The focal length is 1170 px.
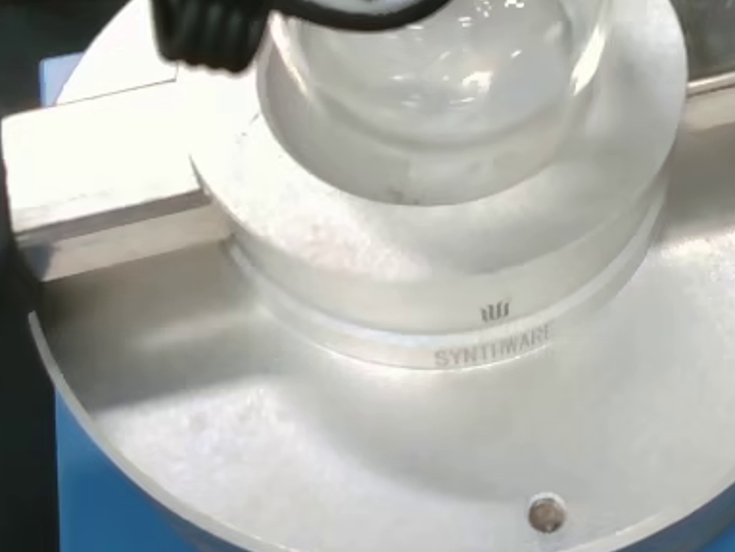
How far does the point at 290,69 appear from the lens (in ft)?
0.58

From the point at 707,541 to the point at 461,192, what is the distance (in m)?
0.08

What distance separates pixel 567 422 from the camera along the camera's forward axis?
17.9 centimetres

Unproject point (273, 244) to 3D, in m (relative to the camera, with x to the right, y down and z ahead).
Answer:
(-0.013, -0.005, 0.169)

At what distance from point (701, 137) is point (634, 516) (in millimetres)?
70

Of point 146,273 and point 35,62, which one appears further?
point 35,62

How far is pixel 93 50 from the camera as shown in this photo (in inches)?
8.98

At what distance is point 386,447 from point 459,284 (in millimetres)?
30

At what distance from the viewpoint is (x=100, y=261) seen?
0.605ft

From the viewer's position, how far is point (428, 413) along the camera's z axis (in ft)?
0.59

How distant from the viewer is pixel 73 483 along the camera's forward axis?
0.711 feet

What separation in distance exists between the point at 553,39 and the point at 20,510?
6.79 inches

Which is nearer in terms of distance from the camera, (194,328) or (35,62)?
(194,328)

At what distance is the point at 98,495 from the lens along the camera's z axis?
0.706ft

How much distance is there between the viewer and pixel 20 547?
0.27 m

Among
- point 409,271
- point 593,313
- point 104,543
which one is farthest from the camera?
point 104,543

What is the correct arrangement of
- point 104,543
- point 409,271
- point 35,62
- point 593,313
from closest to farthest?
point 409,271 → point 593,313 → point 104,543 → point 35,62

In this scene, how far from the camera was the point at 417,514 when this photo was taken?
0.569 feet

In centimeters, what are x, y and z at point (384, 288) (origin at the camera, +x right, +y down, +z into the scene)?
(0.2, 0.2, 16.8)

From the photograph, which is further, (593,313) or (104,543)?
(104,543)

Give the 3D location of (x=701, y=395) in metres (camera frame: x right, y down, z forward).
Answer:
(0.052, 0.019, 0.179)

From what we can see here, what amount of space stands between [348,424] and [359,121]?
4.7 centimetres

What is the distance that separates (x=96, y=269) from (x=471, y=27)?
77 mm
